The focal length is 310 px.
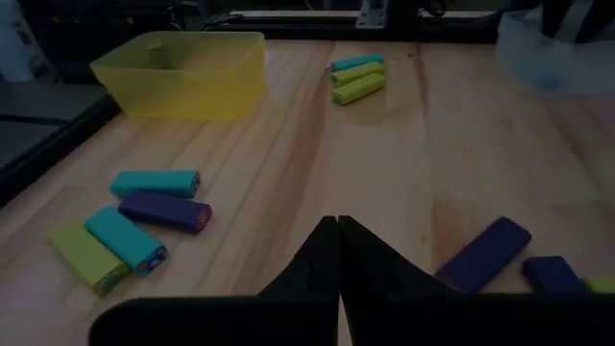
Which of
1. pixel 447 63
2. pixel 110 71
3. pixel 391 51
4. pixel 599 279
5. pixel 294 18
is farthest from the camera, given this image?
pixel 294 18

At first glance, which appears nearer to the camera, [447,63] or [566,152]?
[566,152]

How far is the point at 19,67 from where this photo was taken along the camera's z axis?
250.8 cm

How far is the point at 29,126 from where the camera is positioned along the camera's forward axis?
2007 mm

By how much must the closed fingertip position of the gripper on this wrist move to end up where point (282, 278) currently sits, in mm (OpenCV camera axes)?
(-16, 2, -46)

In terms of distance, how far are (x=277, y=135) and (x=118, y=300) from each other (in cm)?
21.1

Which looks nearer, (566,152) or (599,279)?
(599,279)

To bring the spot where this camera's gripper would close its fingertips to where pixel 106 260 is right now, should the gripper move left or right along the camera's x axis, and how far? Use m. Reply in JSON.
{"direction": "left", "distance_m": 0.156}

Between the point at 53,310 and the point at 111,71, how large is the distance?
25.9 cm

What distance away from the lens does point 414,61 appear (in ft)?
1.547

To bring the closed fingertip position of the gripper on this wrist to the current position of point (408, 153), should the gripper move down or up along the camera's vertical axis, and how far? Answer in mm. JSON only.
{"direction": "up", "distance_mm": 42}

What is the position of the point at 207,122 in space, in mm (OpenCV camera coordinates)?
(-124, -65, 377)

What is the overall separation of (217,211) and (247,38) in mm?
260

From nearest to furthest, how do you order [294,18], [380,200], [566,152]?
[380,200]
[566,152]
[294,18]

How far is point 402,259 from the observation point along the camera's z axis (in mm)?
72

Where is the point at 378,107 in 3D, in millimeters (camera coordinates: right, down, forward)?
(84, -84, 381)

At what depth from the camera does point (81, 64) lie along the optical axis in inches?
94.21

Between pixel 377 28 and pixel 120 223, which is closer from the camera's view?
pixel 120 223

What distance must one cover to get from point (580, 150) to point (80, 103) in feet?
9.028

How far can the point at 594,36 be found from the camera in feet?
1.123

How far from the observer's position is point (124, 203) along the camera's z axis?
26.4cm

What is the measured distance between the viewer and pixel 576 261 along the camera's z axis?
21.5 centimetres

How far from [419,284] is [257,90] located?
1.253ft

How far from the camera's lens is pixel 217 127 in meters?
0.368

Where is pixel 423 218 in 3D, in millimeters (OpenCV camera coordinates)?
(92, 34, 251)

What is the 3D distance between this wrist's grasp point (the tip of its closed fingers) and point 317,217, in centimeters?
14.9

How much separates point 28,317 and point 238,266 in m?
0.142
